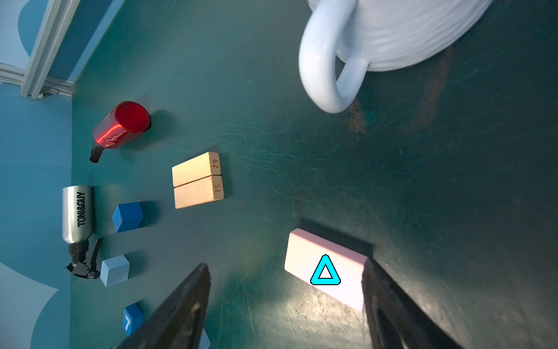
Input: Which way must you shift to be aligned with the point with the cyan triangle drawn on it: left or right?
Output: right
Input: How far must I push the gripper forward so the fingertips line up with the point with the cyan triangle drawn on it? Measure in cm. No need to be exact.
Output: 3 centimeters
